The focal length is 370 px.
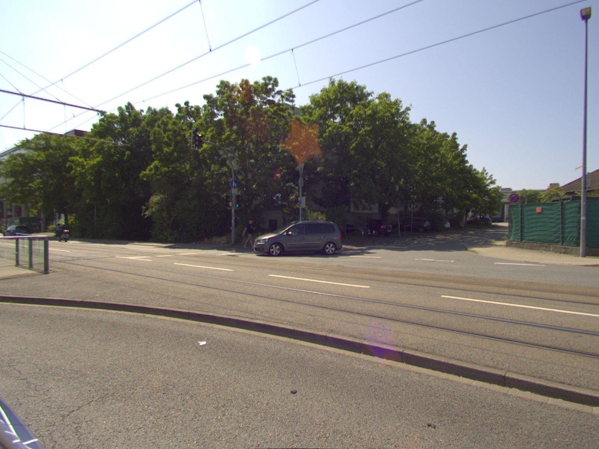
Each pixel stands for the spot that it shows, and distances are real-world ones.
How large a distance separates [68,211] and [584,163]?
145 ft

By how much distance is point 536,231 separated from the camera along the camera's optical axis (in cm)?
1757

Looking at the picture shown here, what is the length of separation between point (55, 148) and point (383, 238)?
122 ft

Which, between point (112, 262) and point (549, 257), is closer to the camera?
point (112, 262)

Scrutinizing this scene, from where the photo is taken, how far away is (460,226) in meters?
50.0

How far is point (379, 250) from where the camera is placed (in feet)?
68.9

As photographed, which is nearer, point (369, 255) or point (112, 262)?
point (112, 262)

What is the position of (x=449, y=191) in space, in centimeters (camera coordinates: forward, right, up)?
(3396, 1362, 291)

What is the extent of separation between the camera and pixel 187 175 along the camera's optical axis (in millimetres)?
26460

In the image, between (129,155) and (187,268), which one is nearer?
(187,268)

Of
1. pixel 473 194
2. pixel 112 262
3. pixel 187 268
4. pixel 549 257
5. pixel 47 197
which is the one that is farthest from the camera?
pixel 473 194

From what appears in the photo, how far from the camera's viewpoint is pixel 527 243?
1802 cm

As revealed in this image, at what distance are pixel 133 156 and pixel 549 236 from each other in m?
36.1

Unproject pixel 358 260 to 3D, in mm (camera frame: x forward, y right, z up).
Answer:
(15590, 2443, -1480)

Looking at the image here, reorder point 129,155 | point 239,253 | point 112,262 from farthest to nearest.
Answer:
point 129,155 → point 239,253 → point 112,262

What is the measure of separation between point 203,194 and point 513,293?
70.9ft

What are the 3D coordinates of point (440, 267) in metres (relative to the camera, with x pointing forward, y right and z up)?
(12.97, 4.86, -1.45)

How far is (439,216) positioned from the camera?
137 ft

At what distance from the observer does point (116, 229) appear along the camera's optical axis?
116 ft

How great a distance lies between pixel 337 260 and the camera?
15.9 meters

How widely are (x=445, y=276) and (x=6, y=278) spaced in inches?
467

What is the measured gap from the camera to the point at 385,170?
107ft

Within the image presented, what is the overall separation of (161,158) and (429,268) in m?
23.1
